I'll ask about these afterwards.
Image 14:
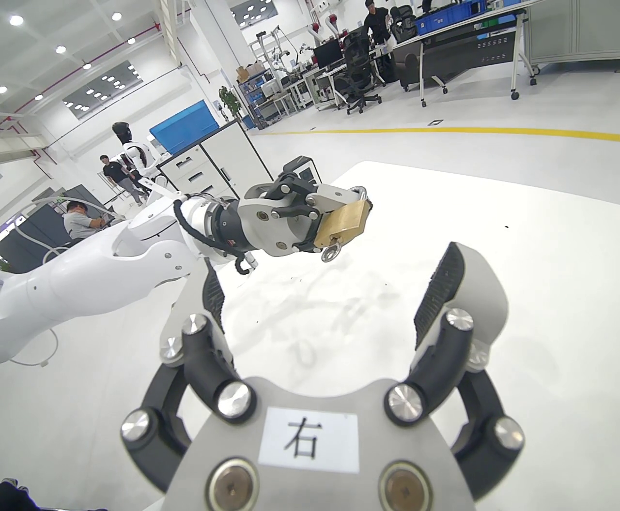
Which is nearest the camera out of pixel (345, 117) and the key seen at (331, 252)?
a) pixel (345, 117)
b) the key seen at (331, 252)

b)

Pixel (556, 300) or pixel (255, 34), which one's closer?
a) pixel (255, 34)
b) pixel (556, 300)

b)

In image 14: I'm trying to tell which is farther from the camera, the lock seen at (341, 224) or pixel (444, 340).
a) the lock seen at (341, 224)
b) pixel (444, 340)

a)

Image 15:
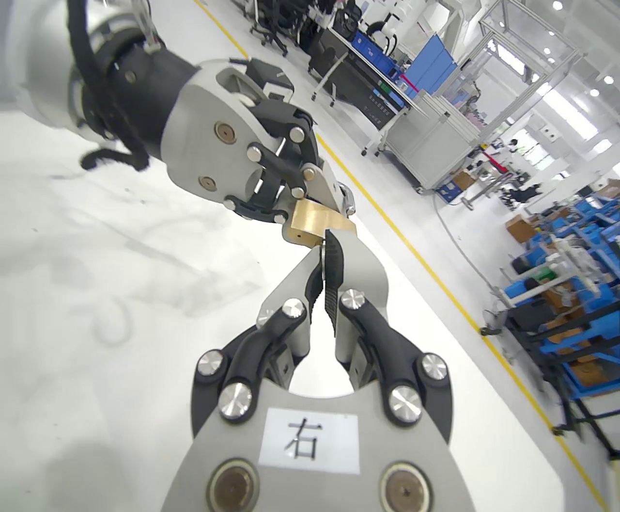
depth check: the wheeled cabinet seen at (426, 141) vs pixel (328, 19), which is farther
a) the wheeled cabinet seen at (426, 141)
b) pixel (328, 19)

b)

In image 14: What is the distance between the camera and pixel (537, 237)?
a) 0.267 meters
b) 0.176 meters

a)

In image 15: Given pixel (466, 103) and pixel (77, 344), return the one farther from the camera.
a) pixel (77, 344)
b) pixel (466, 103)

b)

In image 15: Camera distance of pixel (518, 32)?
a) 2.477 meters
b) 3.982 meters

a)

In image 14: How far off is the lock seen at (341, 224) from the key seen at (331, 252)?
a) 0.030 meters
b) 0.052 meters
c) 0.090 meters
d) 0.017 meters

a)

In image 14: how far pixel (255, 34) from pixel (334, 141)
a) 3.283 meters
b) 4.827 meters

b)

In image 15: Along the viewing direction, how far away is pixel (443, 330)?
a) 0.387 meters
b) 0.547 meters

a)

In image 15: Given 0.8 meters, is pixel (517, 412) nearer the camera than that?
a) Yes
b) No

b)

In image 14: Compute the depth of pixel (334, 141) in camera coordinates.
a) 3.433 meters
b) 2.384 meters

a)

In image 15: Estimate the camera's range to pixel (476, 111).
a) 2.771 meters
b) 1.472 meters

a)

